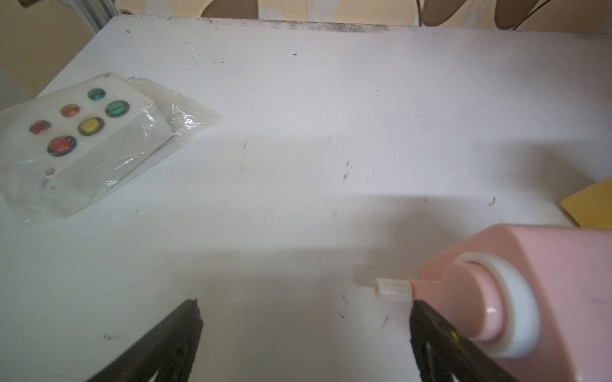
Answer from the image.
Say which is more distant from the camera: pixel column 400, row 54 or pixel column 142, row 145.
pixel column 400, row 54
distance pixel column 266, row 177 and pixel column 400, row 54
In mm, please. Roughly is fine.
255
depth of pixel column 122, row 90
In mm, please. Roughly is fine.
171
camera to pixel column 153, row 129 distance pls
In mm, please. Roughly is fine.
172
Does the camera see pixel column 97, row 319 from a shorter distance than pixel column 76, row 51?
yes
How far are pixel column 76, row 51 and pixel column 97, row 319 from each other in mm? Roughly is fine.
347
